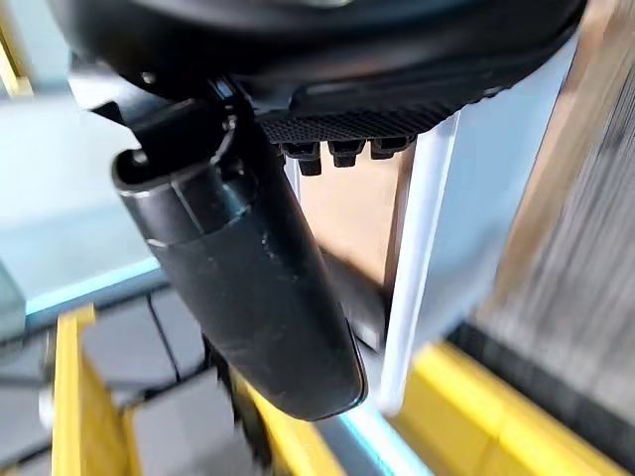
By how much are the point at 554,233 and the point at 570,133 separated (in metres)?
0.233

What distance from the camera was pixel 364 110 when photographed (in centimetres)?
6.4

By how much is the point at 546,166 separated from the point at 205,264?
1.854 feet

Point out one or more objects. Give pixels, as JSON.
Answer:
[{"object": "box wall", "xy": [428, 218]}]

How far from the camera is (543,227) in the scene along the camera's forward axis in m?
0.580

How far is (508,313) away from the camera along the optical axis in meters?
0.744

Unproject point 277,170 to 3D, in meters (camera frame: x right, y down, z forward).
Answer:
(-0.008, -0.016, 0.064)

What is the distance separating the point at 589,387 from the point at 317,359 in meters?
0.864

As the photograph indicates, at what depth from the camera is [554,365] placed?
0.692 meters

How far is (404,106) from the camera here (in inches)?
2.45

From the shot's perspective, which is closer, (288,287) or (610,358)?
(288,287)

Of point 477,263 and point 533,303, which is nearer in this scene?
point 477,263

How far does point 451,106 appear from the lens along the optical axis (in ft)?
0.206

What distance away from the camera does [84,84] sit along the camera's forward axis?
49mm

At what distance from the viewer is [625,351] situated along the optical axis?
56.7cm

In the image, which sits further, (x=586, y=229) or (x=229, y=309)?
(x=586, y=229)

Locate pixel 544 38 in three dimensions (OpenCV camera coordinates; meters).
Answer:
(0.037, -0.033, 0.048)

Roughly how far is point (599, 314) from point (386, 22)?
78.7 cm
